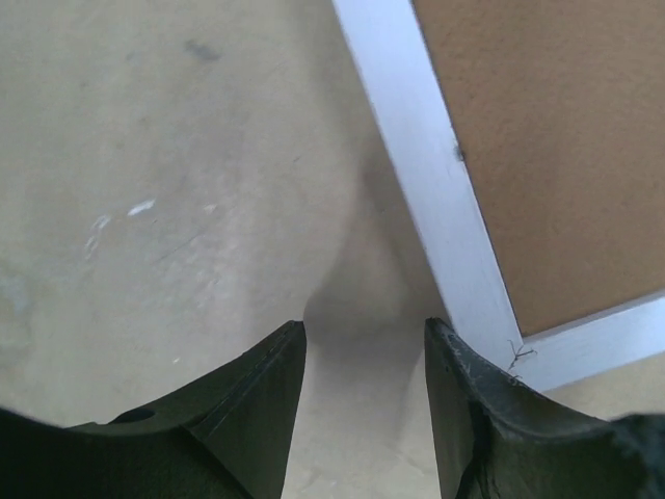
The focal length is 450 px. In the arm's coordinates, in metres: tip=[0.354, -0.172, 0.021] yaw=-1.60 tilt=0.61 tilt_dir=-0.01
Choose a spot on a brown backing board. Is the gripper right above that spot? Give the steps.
Brown backing board: pixel (634, 106)
Where the gripper would land: (366, 320)
Gap right in the picture ≈ 0.084 m
Gap up in the picture ≈ 0.071 m
Picture right, in the arm's axes = (cos(yaw), sin(yaw)) = (cos(-1.60), sin(-1.60)) = (-0.029, -1.000)
Picture up, in the arm's axes = (-sin(yaw), cos(yaw)) = (1.000, -0.029)
Move = gap right * picture right + gap up * picture up = 0.084 * (-0.029, -1.000) + 0.071 * (1.000, -0.029) = (0.069, -0.086) m
Goal = tip + move = (0.354, -0.172) + (0.069, -0.086) = (0.423, -0.258) m
Length of the move = sqrt(0.069^2 + (-0.086)^2) = 0.110 m
Lined up (within 0.02 m)? 0.110 >= 0.02, so no
